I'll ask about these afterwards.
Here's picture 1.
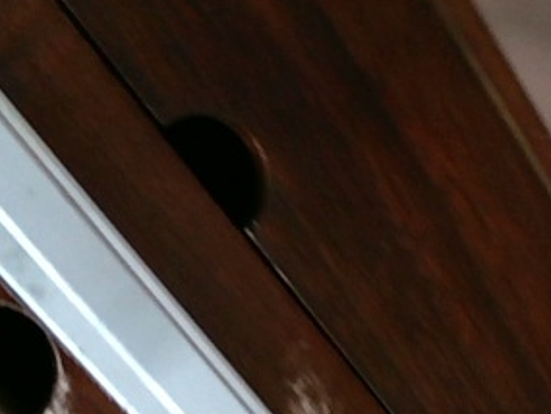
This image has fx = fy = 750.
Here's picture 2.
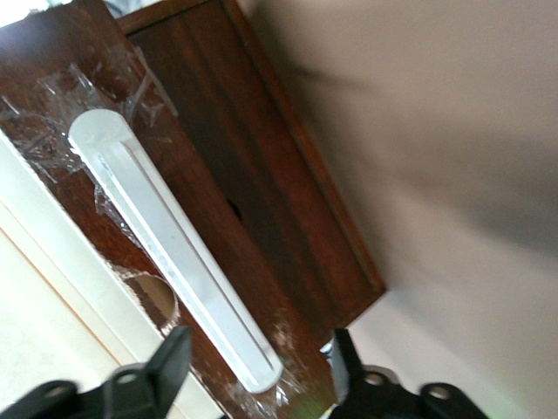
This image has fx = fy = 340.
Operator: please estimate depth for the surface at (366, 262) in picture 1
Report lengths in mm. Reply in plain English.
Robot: Estimated at 257 mm.
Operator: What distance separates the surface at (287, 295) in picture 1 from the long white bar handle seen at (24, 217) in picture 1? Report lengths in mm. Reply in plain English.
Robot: 87 mm or so.
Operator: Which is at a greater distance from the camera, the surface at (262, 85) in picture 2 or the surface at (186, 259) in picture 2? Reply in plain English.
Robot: The surface at (262, 85) in picture 2.
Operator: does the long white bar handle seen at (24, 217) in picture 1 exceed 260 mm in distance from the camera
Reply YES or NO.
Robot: NO
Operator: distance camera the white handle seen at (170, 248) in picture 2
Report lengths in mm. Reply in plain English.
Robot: 196 mm from the camera.
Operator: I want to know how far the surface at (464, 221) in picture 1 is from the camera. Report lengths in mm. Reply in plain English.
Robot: Close to 280 mm.
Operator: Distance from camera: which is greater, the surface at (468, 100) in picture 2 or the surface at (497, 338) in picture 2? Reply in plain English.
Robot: It would be the surface at (497, 338) in picture 2.
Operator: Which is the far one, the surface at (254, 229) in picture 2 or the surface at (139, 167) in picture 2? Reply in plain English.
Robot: The surface at (254, 229) in picture 2 is farther.
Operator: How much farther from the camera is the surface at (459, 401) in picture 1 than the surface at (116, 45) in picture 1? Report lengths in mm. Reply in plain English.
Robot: 70 mm, approximately.
